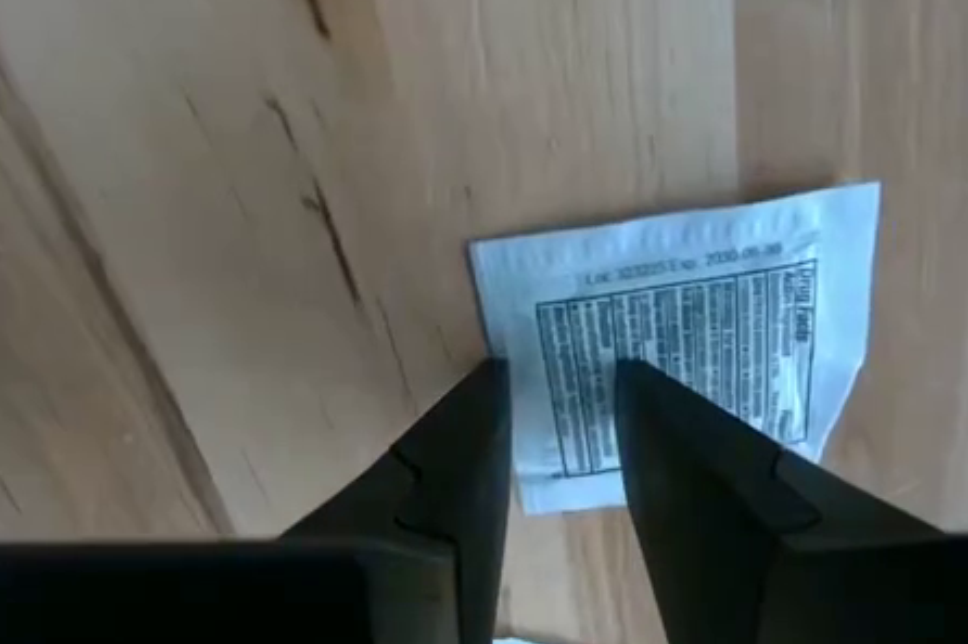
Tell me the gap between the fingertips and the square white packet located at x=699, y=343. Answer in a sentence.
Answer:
From the end effector fingertips to the square white packet located at x=699, y=343 it is 0.020 m.
